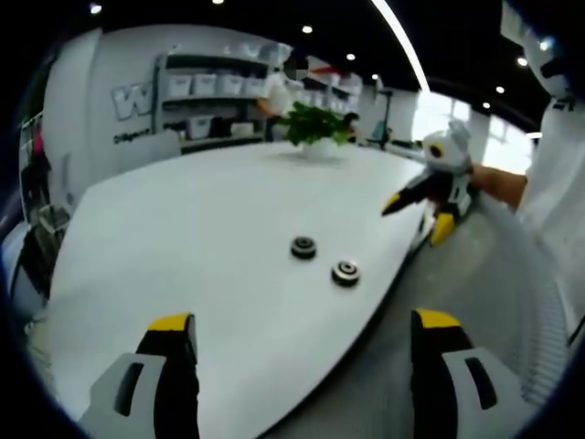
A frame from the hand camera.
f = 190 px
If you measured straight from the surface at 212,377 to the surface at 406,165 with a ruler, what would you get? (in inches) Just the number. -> 63.4
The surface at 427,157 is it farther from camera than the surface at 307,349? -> yep
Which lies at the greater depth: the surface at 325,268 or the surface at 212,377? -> surface at 325,268
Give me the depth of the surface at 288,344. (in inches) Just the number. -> 7.4
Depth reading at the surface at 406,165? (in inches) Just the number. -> 51.1
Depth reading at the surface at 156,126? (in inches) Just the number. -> 58.2
